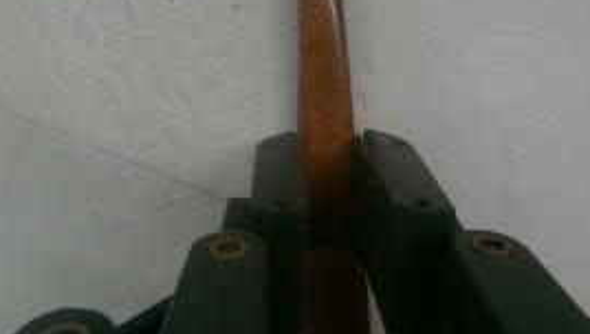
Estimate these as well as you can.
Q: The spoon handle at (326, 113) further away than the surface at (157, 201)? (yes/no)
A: No
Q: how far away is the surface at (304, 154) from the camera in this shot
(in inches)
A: ~3.6 in
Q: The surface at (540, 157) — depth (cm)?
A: ~11.5 cm
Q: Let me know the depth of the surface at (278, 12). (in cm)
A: ~11.2 cm
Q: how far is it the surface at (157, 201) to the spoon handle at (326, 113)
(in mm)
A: ~48 mm
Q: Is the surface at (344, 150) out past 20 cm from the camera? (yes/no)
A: No
